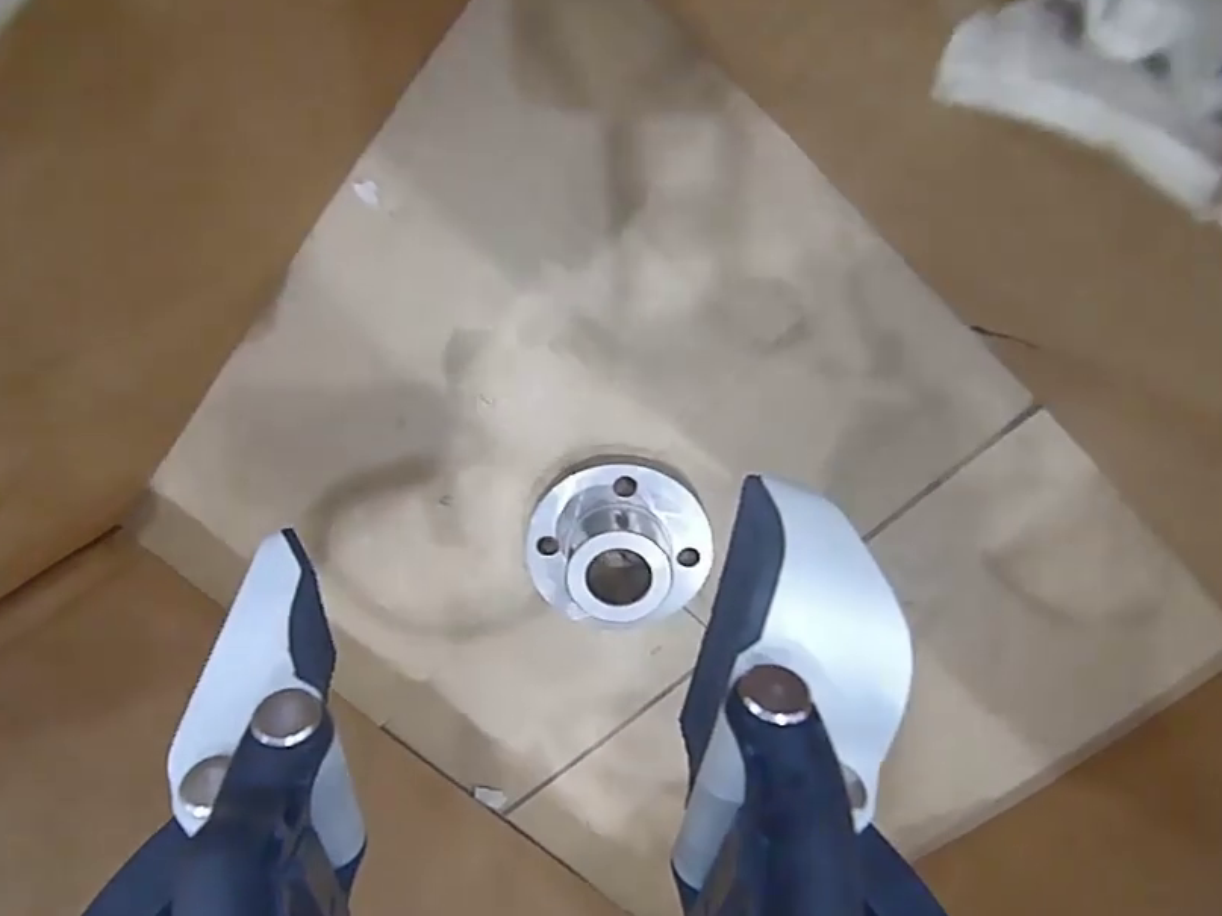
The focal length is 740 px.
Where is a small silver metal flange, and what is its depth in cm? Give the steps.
Location: (615, 542)
Edges: (619, 462), (619, 626)
Size in pixels = 626 - 462 = 164 px
Actual size ≈ 4.8 cm
Distance from the camera = focal length × actual size / size in pixels = 740 × 4.8 / 164 = 21.7 cm
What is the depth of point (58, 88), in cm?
8.6
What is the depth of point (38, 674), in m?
0.195
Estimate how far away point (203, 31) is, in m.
0.101
